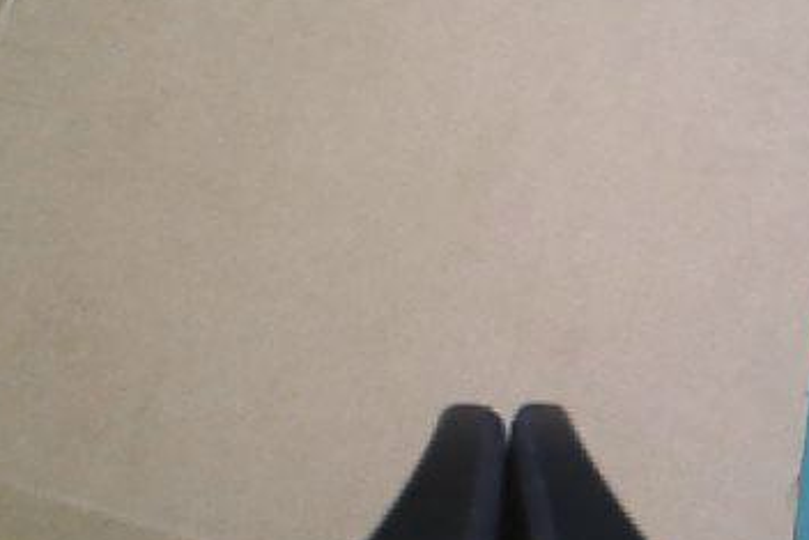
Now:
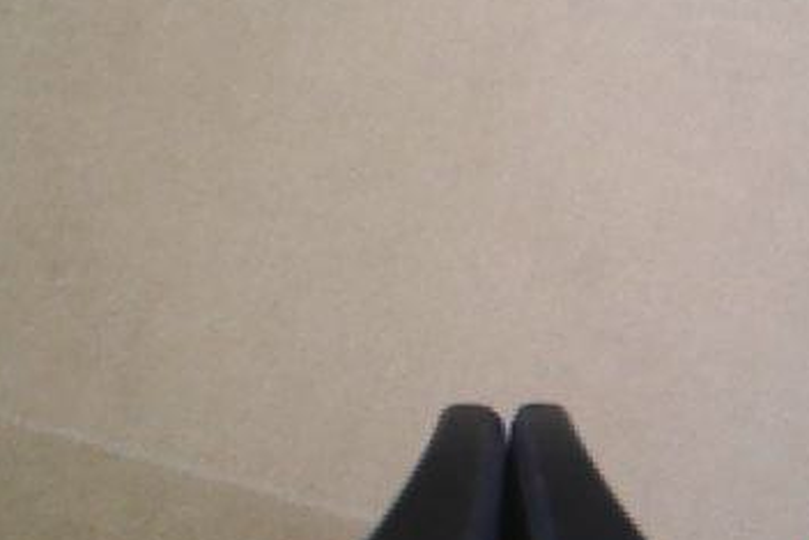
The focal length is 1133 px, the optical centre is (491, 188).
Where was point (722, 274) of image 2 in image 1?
[693, 355]
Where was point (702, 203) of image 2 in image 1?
[674, 288]
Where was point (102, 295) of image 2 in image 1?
[111, 371]
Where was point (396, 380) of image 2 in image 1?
[387, 453]
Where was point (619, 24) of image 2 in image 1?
[597, 119]
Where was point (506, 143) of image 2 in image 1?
[492, 230]
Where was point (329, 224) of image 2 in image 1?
[326, 304]
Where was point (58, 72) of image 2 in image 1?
[74, 160]
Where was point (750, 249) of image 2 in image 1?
[718, 331]
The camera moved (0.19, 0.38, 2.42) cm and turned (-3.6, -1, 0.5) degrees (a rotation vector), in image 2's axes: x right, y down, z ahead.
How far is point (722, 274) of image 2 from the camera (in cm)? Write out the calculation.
In image 1: (693, 355)
Lens distortion: small
With the camera's turn undone = (693, 355) rotated by (3.6, 1, -0.5) degrees = (713, 281)
Disparity in x = 713 - 722 = -9 px, too small to triangulate
Estimated depth: about 31.4 cm
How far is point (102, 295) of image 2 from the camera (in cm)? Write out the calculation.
In image 1: (111, 371)
Lens distortion: small
With the camera's turn undone = (111, 371) rotated by (3.6, 1, -0.5) degrees = (137, 301)
Disparity in x = 137 - 102 = 35 px
Pixels from centre = 137 - 491 = -354 px
Depth = (focal length * move right - pixels from centre * move ahead) / disparity = (1133 * 0.19 - (-354) * 2.42) / 35 = (215.27 - (-856.68)) / 35 = 1071.95 / 35 = 30.6 cm
